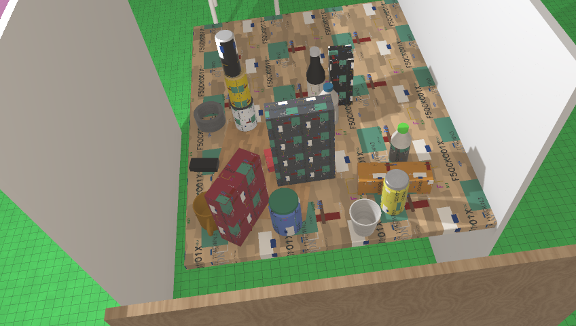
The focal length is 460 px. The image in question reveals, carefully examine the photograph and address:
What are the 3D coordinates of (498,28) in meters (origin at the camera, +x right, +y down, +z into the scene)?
(0.499, -0.319, 1.084)

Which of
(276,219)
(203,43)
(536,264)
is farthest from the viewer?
(203,43)

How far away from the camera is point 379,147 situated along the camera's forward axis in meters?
1.426

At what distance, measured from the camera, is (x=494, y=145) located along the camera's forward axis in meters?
1.186

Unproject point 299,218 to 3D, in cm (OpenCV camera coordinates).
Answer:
(3.0, 14.8, 122.2)

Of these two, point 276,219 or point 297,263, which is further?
point 297,263

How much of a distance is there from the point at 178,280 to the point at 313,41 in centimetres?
111.6

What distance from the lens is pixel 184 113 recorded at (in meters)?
2.491

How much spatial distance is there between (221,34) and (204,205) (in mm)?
484

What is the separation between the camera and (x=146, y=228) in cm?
164.2

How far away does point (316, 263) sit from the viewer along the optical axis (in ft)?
6.192

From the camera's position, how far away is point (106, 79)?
145.4 cm

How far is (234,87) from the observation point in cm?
135.8

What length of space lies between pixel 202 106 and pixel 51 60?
1.695 feet

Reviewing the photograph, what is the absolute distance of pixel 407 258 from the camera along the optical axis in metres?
1.866

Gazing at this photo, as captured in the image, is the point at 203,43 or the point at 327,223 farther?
the point at 203,43

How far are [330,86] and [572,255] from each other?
82.7 centimetres

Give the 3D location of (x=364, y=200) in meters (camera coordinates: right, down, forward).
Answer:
(0.204, 0.099, 1.219)

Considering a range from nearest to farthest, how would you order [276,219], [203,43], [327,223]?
[276,219], [327,223], [203,43]

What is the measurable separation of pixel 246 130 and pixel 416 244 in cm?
89.7

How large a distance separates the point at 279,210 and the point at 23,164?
583mm

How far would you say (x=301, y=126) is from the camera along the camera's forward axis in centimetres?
117.1
